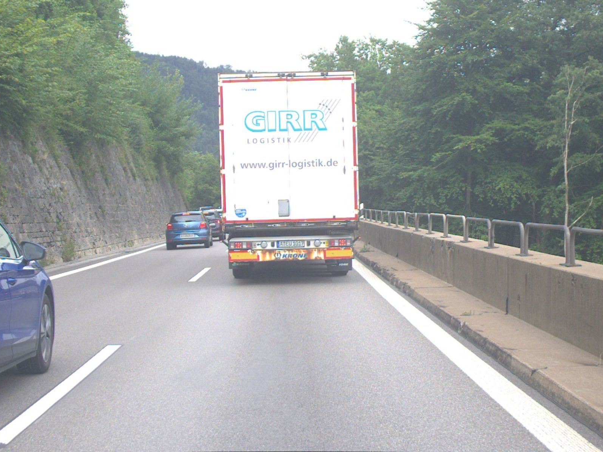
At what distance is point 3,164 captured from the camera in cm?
3269

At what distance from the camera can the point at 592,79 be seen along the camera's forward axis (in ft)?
259

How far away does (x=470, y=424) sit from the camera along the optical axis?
889 centimetres

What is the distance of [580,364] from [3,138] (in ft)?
71.2

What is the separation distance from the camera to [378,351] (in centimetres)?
1337

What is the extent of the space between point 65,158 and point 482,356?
3107 cm

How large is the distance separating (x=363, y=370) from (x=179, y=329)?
173 inches

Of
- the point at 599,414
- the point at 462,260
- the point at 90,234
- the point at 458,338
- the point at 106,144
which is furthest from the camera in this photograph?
the point at 106,144

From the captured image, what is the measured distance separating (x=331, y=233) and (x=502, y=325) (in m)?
10.1

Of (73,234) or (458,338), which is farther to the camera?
(73,234)

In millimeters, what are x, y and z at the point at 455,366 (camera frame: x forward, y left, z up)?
(12118, -1443, -1306)

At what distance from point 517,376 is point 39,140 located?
2910 cm

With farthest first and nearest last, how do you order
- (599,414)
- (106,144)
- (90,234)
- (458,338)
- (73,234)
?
(106,144), (90,234), (73,234), (458,338), (599,414)

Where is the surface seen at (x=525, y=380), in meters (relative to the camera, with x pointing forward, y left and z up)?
(10.97, -1.90, -1.31)

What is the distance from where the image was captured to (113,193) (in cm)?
5110

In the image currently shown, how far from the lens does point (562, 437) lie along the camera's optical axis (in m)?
8.44

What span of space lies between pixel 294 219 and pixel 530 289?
8831 mm

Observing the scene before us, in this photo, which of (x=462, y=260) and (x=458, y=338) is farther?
(x=462, y=260)

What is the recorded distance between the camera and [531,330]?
13.9 metres

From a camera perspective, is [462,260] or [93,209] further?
[93,209]

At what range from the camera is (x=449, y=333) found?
1500 centimetres

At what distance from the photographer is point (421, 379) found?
11274mm

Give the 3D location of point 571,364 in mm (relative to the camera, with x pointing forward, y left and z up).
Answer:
(11053, -2310, -1172)
